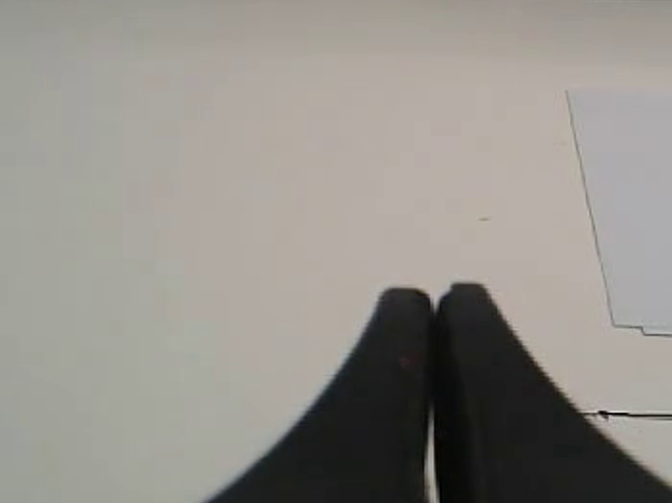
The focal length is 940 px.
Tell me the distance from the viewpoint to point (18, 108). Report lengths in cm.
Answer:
55.0 cm
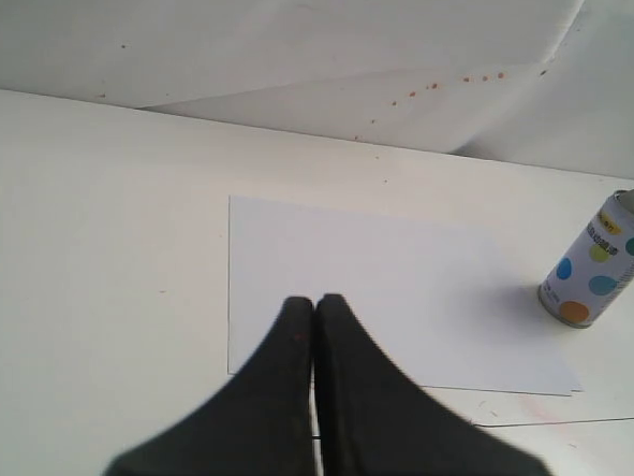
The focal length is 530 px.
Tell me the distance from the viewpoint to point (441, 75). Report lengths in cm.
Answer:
65.8 cm
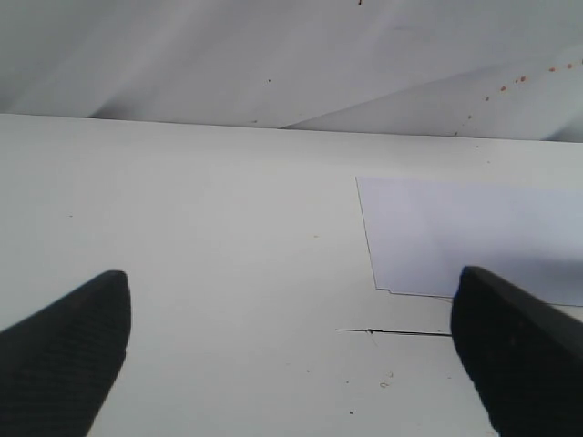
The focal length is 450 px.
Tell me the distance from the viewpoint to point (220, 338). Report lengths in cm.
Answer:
34.6 cm
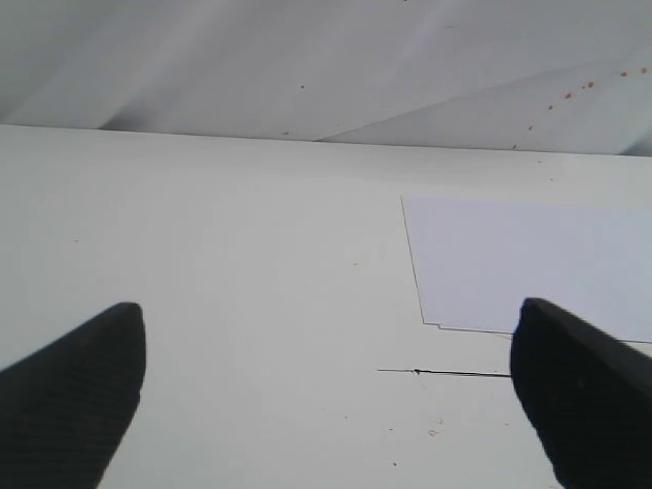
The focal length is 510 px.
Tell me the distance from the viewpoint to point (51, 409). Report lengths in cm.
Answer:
8.4 cm
